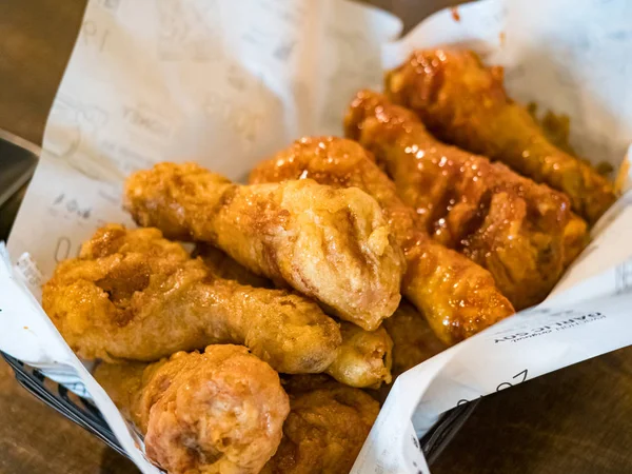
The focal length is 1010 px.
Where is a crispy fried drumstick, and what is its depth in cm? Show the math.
Pixel: (177, 307)
Opposite edges: (48, 281), (339, 340)
Size in the image = sqrt((339 - 48)**2 + (340 - 281)**2) = 297 px
True size ~ 10.8 cm
Distance = focal length * true size / size in the image = 1010 * 10.8 / 297 = 36.7 cm
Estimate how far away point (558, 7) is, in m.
0.467
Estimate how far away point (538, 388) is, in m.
0.410
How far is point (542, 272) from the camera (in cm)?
40.2
